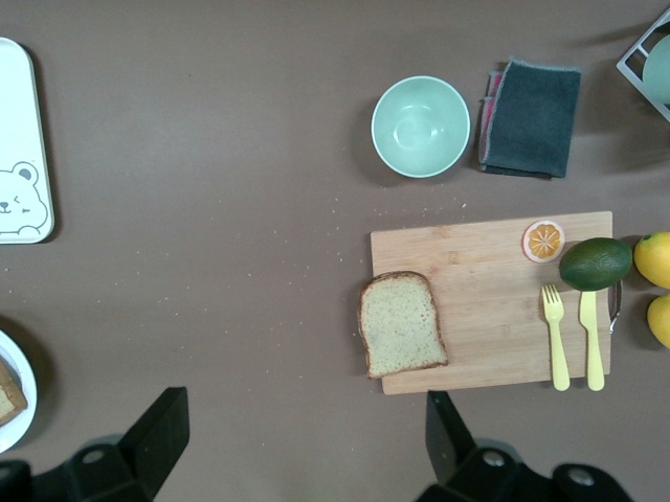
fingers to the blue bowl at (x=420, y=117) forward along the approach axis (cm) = 38.5
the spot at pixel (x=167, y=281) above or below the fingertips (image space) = above
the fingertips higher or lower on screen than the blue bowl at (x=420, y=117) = lower
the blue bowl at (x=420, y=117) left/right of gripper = right
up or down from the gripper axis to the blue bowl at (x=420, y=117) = up
